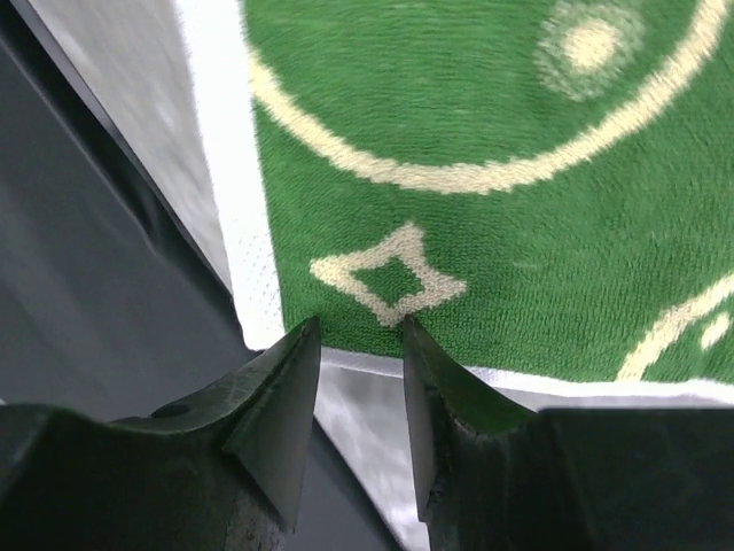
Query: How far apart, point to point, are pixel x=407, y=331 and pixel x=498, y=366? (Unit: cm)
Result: Approximately 3.7 cm.
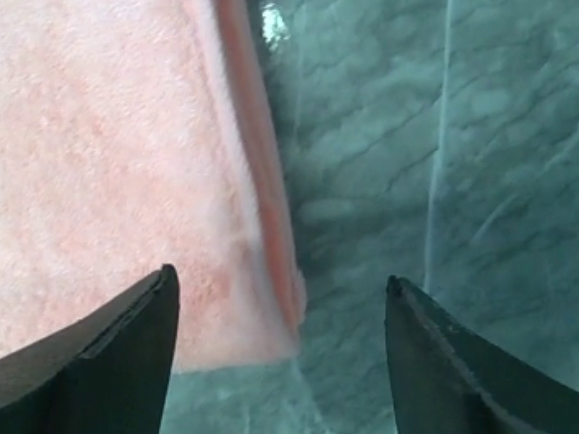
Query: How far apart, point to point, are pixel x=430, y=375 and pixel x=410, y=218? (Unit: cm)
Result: Approximately 9.1 cm.
